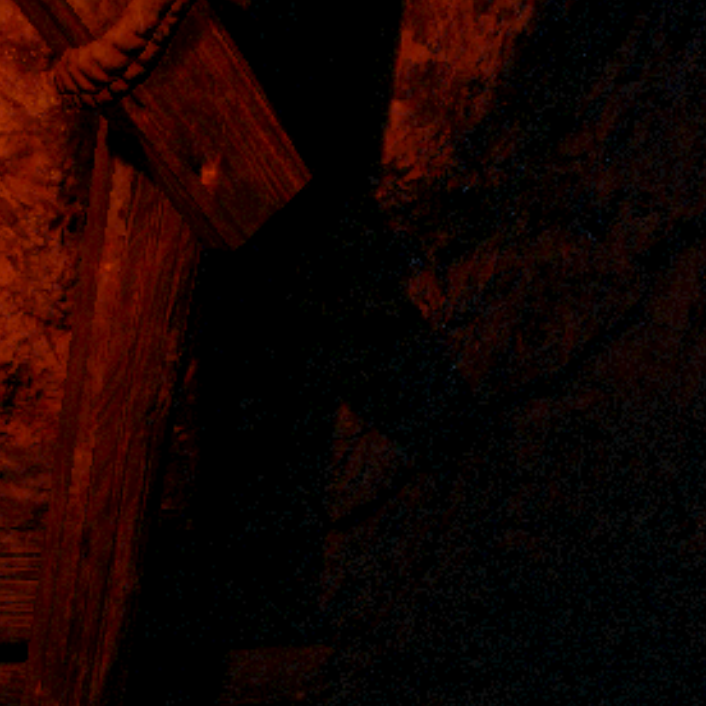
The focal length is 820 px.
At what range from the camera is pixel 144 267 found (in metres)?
1.38

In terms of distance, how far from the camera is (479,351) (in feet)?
8.19

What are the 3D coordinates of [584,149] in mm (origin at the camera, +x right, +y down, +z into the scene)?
(676, -573, 2492)

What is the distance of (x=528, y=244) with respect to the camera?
2481 millimetres

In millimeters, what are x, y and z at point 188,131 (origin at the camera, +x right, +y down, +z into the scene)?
(-234, -304, 1235)

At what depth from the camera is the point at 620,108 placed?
2508 millimetres

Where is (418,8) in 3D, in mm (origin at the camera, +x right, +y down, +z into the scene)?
(147, -748, 1966)

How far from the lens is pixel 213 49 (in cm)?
124

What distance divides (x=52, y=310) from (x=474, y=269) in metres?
1.13

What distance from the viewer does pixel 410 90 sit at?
2003 millimetres

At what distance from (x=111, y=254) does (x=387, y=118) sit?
0.89m

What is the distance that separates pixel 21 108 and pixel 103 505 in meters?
0.75

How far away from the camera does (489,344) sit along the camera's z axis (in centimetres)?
252

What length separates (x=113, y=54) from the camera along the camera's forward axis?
115 cm

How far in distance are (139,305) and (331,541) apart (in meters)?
1.15

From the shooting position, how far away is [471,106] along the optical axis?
2.04 metres

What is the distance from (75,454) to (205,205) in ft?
1.53
